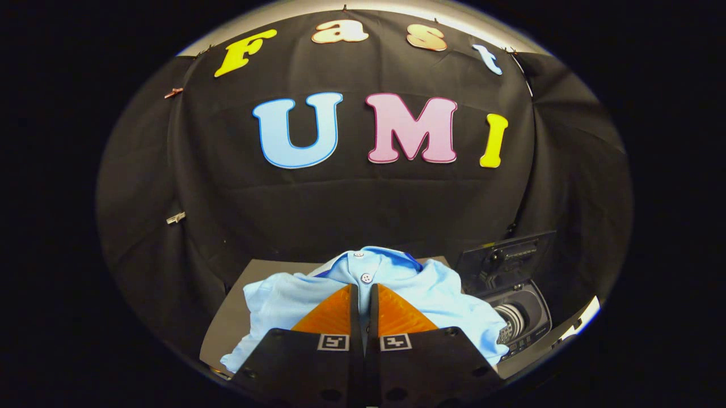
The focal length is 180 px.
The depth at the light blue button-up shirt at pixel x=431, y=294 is 5.3in.
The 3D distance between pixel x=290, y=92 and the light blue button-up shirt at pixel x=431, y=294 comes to 29.6in.
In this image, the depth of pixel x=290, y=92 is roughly 19.3in.
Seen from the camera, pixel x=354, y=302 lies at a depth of 4.2in.
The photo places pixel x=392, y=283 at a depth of 5.7in.
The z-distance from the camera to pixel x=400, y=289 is 5.4in.
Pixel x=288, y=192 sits 26.1in from the camera.
